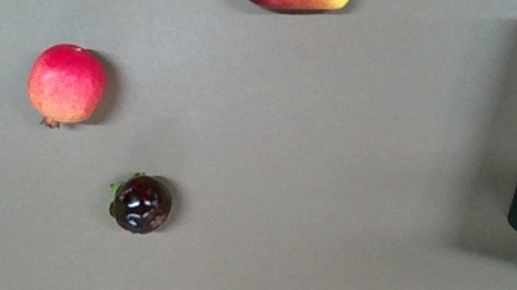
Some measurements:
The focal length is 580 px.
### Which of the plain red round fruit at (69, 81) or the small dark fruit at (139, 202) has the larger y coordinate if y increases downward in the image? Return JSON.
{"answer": "the small dark fruit"}

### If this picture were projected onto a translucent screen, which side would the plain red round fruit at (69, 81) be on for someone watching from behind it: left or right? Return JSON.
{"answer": "right"}

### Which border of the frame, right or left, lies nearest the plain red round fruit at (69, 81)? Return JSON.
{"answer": "left"}

